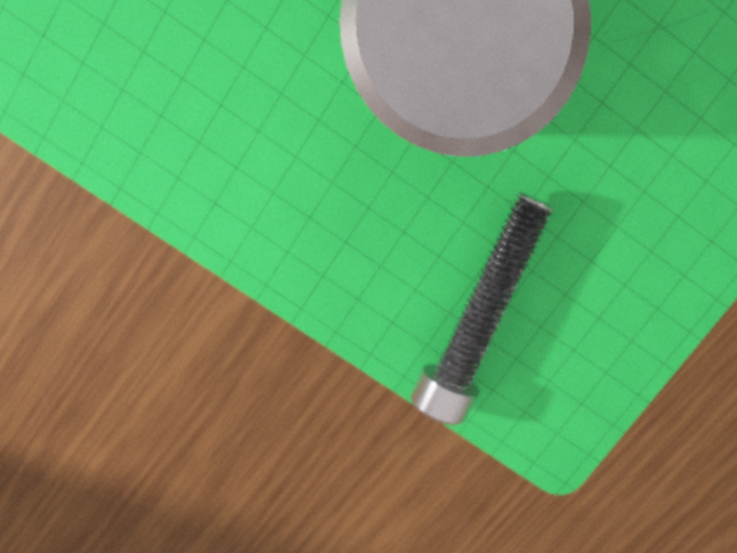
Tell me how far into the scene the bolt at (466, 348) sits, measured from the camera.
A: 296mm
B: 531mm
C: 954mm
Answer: A
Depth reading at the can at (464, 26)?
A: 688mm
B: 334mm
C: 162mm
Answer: C
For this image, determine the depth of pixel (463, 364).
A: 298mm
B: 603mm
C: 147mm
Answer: A
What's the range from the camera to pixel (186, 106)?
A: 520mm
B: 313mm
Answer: B
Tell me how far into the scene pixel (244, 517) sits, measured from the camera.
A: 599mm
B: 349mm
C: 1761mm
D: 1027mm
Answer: B
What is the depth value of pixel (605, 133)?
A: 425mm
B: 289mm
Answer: B
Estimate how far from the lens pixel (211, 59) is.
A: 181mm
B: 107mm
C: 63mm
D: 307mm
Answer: D
